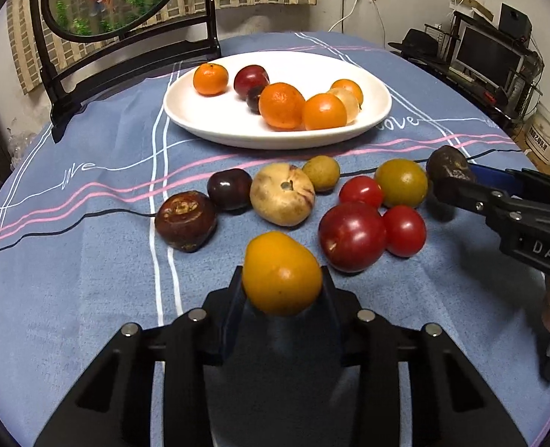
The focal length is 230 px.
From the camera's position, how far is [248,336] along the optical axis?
0.112 metres

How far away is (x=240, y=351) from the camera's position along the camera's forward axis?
10.7 cm

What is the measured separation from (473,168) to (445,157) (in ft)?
0.118

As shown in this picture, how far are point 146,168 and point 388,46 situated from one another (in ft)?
4.716

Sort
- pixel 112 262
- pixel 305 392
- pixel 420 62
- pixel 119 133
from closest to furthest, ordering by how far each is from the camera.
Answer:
pixel 305 392 → pixel 112 262 → pixel 119 133 → pixel 420 62

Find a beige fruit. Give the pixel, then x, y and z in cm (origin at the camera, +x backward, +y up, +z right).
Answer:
[282,198], at (-13.3, 1.4, 0.4)

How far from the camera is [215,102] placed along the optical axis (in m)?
0.238

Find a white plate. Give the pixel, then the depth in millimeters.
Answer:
(212,120), 215 millimeters

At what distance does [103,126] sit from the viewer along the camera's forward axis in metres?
0.242

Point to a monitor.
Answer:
[487,58]

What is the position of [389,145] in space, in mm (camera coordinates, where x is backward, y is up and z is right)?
(-192, 74, 109)

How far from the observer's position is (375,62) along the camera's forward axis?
325mm

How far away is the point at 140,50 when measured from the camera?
26.46 inches

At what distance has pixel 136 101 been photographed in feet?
0.888

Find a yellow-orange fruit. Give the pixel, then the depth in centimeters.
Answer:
(281, 273), 9.6 centimeters

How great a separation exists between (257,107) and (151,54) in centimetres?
30.4

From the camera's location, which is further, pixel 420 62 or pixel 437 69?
pixel 420 62

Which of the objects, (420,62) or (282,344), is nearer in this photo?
(282,344)

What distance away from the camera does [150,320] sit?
0.376ft

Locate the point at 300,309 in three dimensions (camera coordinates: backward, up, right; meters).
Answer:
(-0.100, -0.039, 0.012)

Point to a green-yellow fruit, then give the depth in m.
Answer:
[401, 182], 0.133 m

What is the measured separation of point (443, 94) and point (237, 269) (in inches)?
17.01
